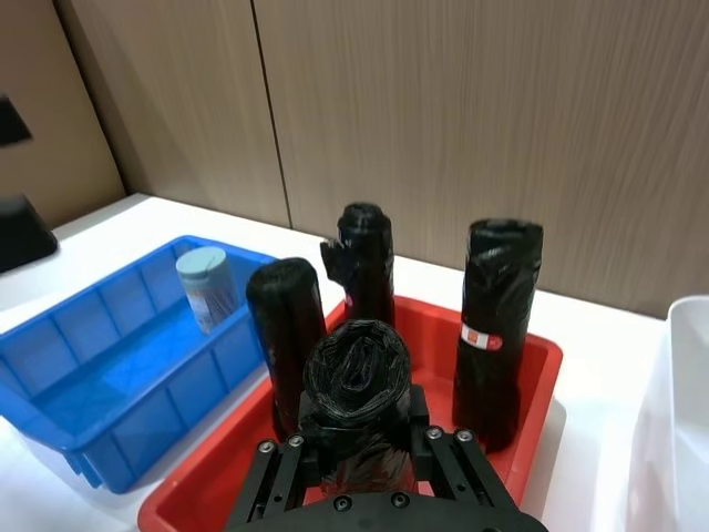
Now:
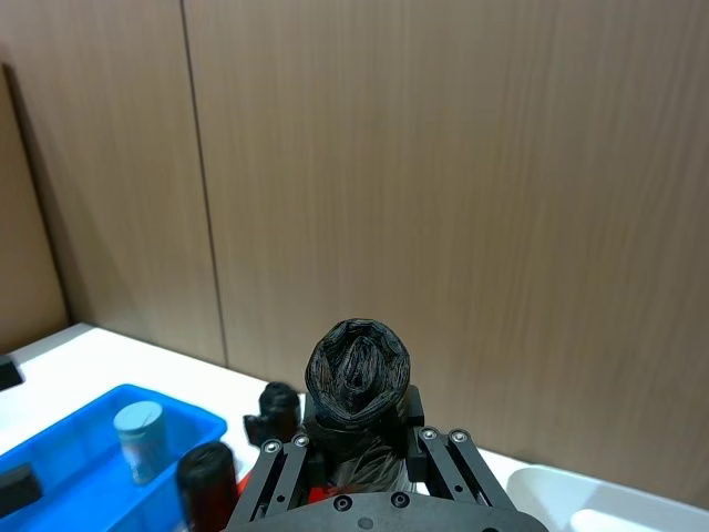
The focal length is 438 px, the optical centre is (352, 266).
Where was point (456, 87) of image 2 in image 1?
out of view
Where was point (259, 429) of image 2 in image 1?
[341, 258]
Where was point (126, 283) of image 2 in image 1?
[177, 142]
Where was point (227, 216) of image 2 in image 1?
[281, 38]
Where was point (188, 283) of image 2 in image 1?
[243, 132]
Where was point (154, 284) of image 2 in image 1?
[206, 139]
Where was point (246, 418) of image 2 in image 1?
[324, 245]
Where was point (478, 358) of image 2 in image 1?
[602, 189]
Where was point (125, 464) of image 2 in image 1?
[192, 315]
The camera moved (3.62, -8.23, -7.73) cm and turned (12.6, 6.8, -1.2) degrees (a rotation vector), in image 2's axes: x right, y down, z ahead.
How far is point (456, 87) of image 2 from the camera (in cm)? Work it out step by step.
In image 1: out of view, so can't triangulate
Depth ≈ 42.6 cm
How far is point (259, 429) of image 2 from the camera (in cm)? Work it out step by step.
In image 1: (341, 258)
Lens distortion: small
Without the rotation = (341, 258) rotated by (-12.6, -6.8, 1.2) degrees = (287, 355)
Parallax in y = 355 − 429 = -74 px
Pixels from centre = 355 − 266 = 89 px
Depth = (focal length × move down − pixels from centre × move ahead) / parallax = (438 × (-8.23) − 89 × (-7.73)) / (-74) = (-3604.74 − (-687.97)) / (-74) = -2916.77 / (-74) = 39.4 cm
